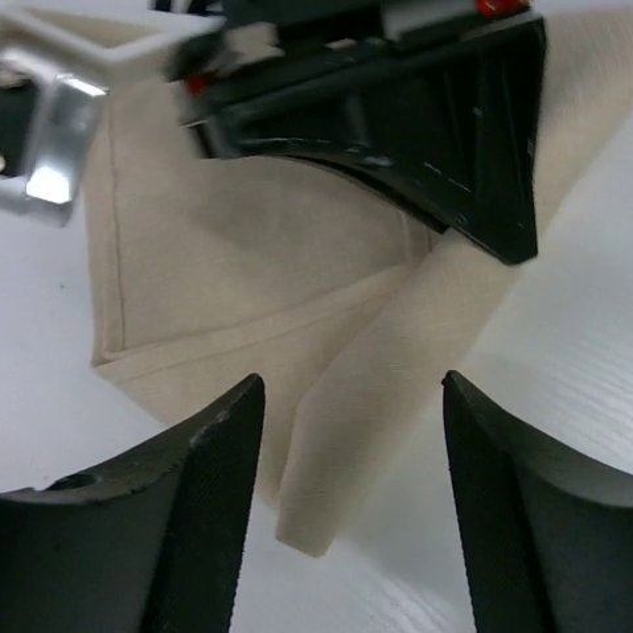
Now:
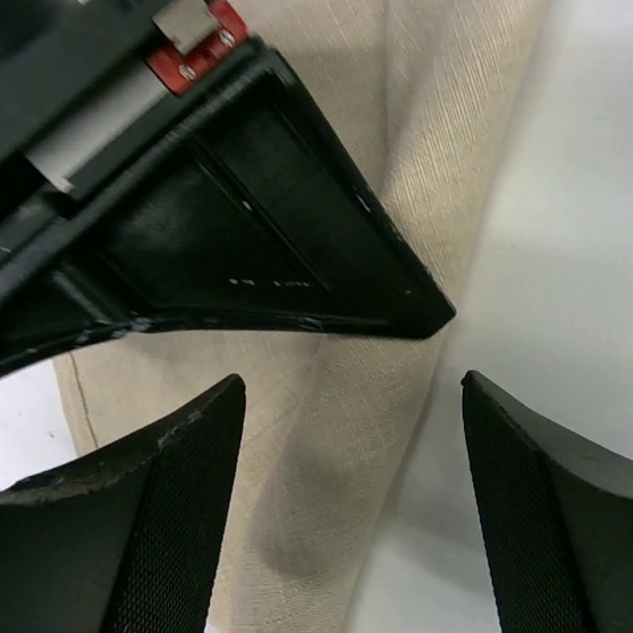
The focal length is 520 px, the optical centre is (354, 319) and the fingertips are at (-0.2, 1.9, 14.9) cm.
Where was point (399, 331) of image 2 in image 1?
[500, 252]
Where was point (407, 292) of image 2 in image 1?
[520, 225]
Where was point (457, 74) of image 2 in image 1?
[595, 91]
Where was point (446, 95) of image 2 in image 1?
[585, 101]
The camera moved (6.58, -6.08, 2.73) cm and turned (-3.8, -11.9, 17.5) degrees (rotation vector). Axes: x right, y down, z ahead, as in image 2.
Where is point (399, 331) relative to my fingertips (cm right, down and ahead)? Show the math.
Same point in image 1: (500, 252)
Lens distortion: small
Corrected for the turn = (500, 252) rotated by (3.8, 11.9, -17.5) degrees = (591, 148)
Shift in x = 591 - 399 = 192 px
Pixels from centre = 591 - 354 = 237 px
Depth = (focal length * move right - pixels from centre * move ahead) / shift = (520 * 6.58 - 237 * 2.73) / 192 = (3421.6 - 647.01) / 192 = 2774.59 / 192 = 14.5 cm
Right of the camera = (x - centre x) * depth / focal length = (399 - 354) * 14.5 / 520 = 1.3 cm
Down from the camera = (y - centre y) * depth / focal length = (331 - 319) * 14.5 / 520 = 0.3 cm
From the fingertips = (right, down, depth) - fingertips = (1.3, 0.3, 14.5) - (-0.2, 1.9, 14.9) = (1.5, -1.6, -0.4) cm
Between the fingers? maybe
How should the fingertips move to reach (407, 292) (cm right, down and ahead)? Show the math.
Same point in image 1: (520, 225)
Lens distortion: small
Corrected for the turn = (520, 225) rotated by (3.8, 11.9, -17.5) degrees = (605, 111)
Shift in x = 605 - 407 = 198 px
Pixels from centre = 605 - 354 = 251 px
Depth = (focal length * move right - pixels from centre * move ahead) / shift = (520 * 6.58 - 251 * 2.73) / 198 = (3421.6 - 685.23) / 198 = 2736.37 / 198 = 13.8 cm
Right of the camera = (x - centre x) * depth / focal length = (407 - 354) * 13.8 / 520 = 1.4 cm
Down from the camera = (y - centre y) * depth / focal length = (292 - 319) * 13.8 / 520 = -0.7 cm
From the fingertips = (right, down, depth) - fingertips = (1.4, -0.7, 13.8) - (-0.2, 1.9, 14.9) = (1.6, -2.6, -1.1) cm
Between the fingers? no
